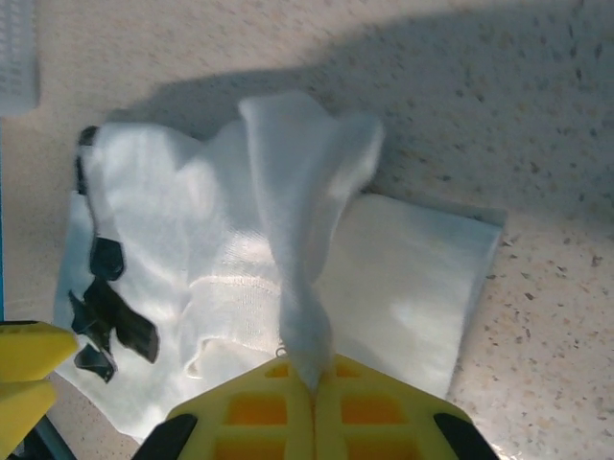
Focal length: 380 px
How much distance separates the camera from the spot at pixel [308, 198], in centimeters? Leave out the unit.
12.3

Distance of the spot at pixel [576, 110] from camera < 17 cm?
Yes

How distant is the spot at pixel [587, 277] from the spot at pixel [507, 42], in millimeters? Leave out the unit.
85

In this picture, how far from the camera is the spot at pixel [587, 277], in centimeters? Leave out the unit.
12.1

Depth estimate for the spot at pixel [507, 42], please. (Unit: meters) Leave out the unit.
0.131

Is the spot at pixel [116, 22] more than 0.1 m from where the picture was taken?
Yes

